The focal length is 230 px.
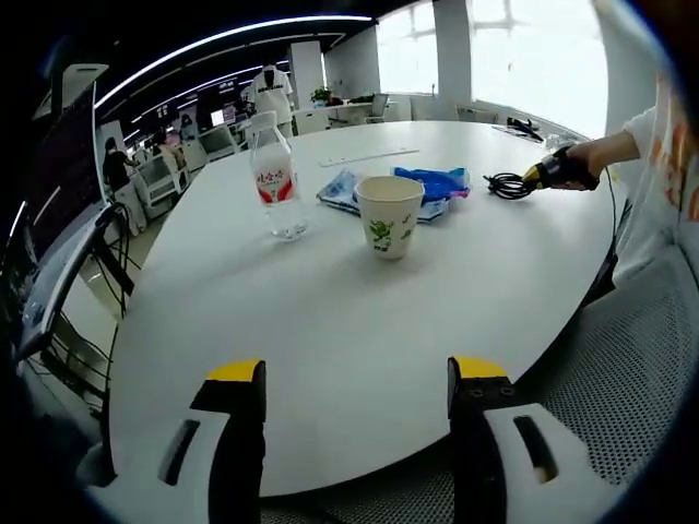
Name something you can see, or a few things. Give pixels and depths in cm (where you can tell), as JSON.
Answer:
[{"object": "clear water bottle", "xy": [272, 177]}, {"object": "round white table", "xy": [328, 318], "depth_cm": 21.5}, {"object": "paper cup", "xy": [388, 215], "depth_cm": 22.4}, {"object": "coiled black cable", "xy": [507, 186]}, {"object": "white strip", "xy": [366, 156], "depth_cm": 58.2}, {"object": "mesh chair", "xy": [644, 349]}]

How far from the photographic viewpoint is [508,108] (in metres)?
1.745

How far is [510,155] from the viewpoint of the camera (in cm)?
63.0

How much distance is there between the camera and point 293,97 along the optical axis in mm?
4495

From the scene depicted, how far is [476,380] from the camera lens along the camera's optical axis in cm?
8.1

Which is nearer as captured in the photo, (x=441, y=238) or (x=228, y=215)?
(x=441, y=238)

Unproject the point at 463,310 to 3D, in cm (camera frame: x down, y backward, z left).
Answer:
(5.0, -20.6, -10.6)

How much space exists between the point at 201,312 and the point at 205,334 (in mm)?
36

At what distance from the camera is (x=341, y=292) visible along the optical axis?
23.9 centimetres

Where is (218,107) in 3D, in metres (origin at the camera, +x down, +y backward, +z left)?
(-2.086, -2.222, 1.883)

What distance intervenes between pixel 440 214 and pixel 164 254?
493mm

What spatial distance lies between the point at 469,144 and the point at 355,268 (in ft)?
2.455

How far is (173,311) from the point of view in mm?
227

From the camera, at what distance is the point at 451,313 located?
0.675 ft

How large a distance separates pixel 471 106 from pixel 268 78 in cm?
250.0

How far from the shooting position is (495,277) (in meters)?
0.232

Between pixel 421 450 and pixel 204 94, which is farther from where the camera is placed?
pixel 204 94

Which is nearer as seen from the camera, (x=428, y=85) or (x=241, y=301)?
(x=241, y=301)
